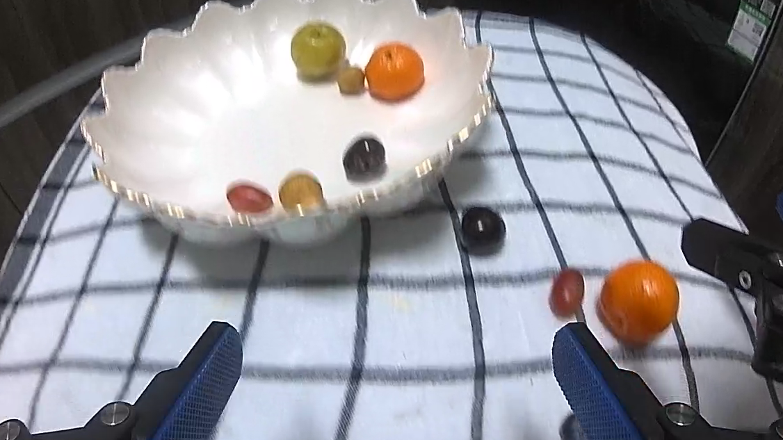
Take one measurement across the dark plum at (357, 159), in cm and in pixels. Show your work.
True size ≈ 2.6 cm
Opposite edges: (342, 161), (384, 157)
Size in pixels = √((384 − 342)² + (161 − 157)²) = 42 px
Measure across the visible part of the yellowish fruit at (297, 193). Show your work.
True size ≈ 2.6 cm
Opposite edges: (279, 199), (321, 187)
Size in pixels = √((321 − 279)² + (199 − 187)²) = 44 px
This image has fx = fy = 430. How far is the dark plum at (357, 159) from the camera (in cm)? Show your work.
Distance from the camera = focal length × true size ÷ size in pixels = 430 × 2.6 ÷ 42 = 26.6 cm
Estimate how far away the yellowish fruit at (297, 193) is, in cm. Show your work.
Distance from the camera = focal length × true size ÷ size in pixels = 430 × 2.6 ÷ 44 = 25.4 cm
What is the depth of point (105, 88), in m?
0.254
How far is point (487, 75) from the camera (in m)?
0.264
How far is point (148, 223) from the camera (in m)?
0.256
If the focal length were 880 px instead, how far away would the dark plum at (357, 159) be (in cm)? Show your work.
Distance from the camera = focal length × true size ÷ size in pixels = 880 × 2.6 ÷ 42 = 54.5 cm
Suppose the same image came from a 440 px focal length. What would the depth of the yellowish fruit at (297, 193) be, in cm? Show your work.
Distance from the camera = focal length × true size ÷ size in pixels = 440 × 2.6 ÷ 44 = 26.0 cm
